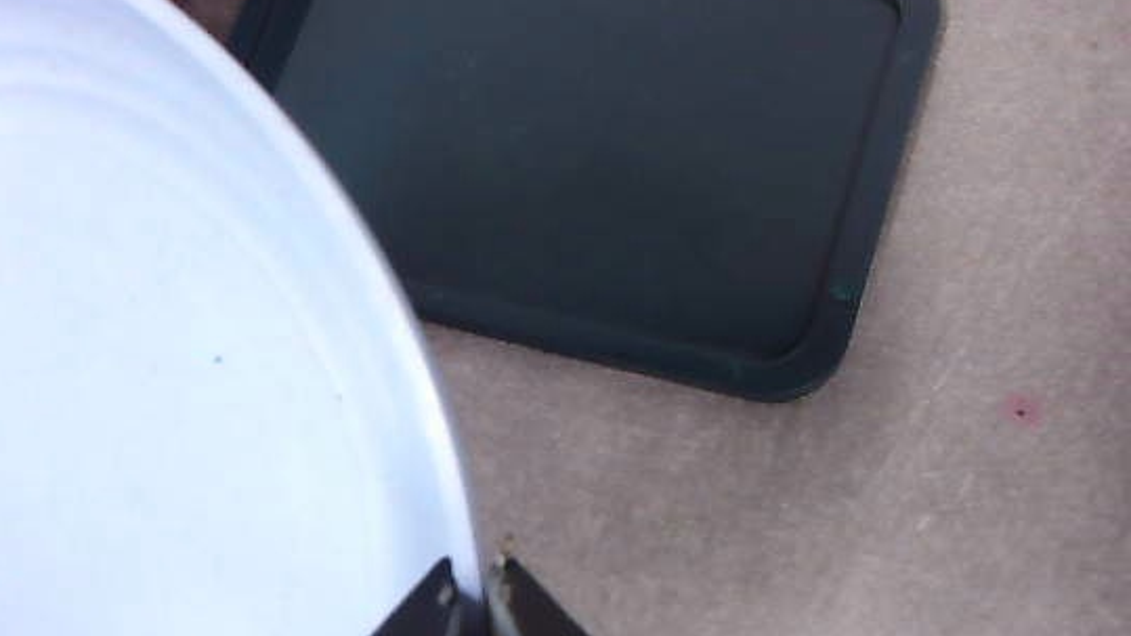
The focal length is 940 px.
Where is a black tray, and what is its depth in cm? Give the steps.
Pixel: (599, 131)
Edges: (230, 40), (890, 195)
Span in pixels = √((890 - 230)² + (195 - 40)²) = 678 px
True span ≈ 27.0 cm
Distance = focal length · true span / span in pixels = 940 · 27.0 / 678 = 37.4 cm
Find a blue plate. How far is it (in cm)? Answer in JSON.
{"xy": [59, 383], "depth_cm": 16.4}
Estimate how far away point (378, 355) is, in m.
0.14
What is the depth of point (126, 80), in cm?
14.0
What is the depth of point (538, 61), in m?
0.36
